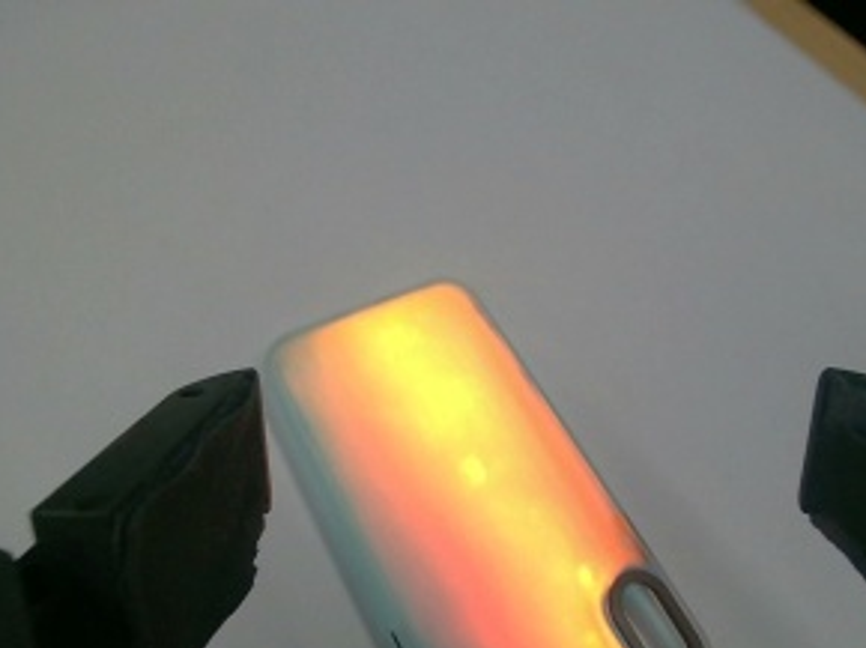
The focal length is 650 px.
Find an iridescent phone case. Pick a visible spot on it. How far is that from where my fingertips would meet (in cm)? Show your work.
Where the fingertips would meet: pixel (527, 396), depth ≈ 11.2 cm
Iridescent phone case: pixel (527, 619), depth ≈ 17.3 cm
Forward = object depth − fingertip depth = 17.3 − 11.2 = 6.1 cm
Right of the fingertips ≈ 0.5 cm
Down from the fingertips ≈ 6.3 cm
Distance = √(forward² + right² + down²) = √(6.1² + 0.5² + 6.3²) = 8.8 cm
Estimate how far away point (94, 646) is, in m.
0.062
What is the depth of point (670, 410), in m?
0.224
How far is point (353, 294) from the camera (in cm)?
22.3
